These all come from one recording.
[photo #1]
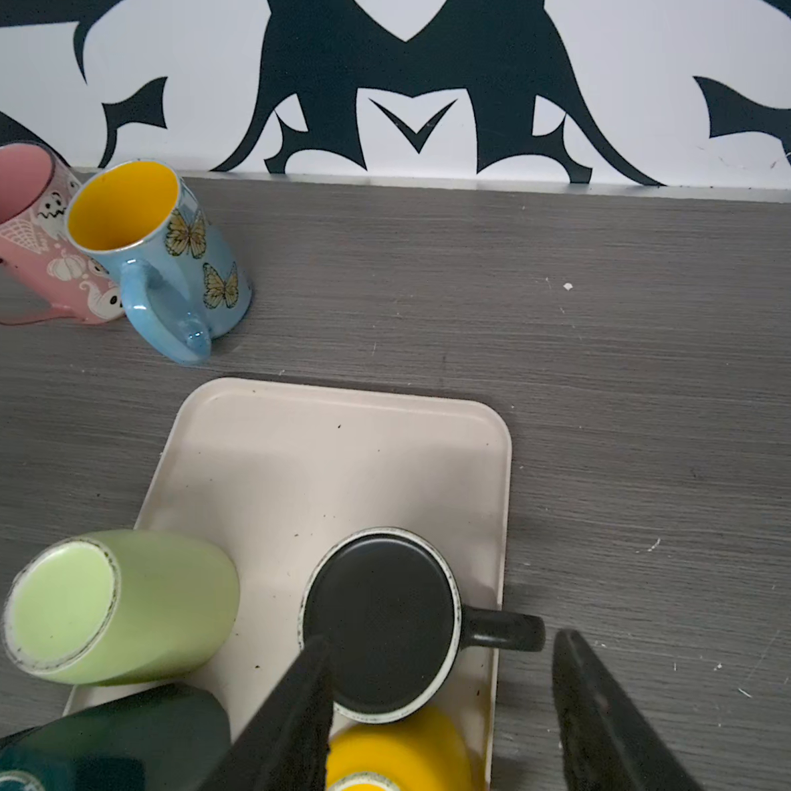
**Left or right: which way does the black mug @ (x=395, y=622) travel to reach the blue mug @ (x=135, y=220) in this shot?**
Left.

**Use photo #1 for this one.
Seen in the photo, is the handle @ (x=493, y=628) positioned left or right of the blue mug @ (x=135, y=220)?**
Right.

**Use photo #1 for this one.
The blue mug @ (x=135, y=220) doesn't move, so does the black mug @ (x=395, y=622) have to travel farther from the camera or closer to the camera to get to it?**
Farther.

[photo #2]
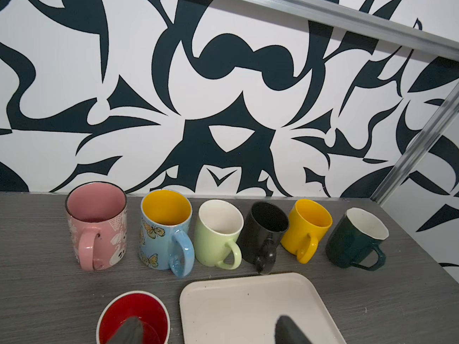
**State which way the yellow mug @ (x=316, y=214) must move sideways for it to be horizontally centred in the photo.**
Left.

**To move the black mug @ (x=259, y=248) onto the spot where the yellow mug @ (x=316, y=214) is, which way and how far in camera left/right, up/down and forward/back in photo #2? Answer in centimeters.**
Right: 14.2 cm, up: 5.6 cm, forward: 6.9 cm.

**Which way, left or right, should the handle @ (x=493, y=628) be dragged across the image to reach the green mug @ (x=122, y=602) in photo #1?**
Left.

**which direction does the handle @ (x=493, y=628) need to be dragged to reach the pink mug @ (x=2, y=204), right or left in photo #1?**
Left.

